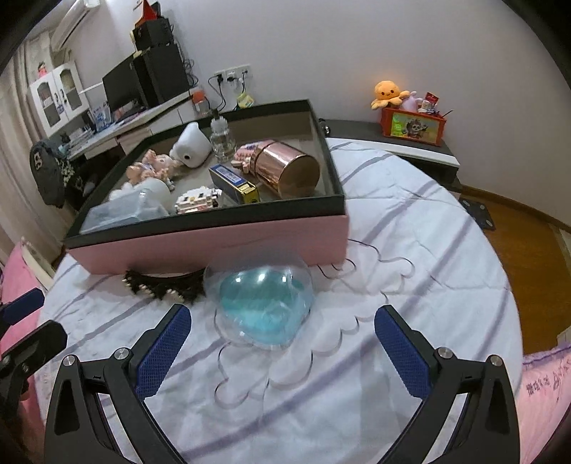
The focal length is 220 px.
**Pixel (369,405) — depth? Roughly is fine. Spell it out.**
Nine centimetres

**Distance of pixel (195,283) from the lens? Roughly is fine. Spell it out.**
Fifteen centimetres

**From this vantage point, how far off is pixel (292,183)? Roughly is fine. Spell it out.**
Eighteen centimetres

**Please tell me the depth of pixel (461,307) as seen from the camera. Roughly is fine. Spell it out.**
Eleven centimetres

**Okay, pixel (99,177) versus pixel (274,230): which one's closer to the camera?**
Pixel (274,230)

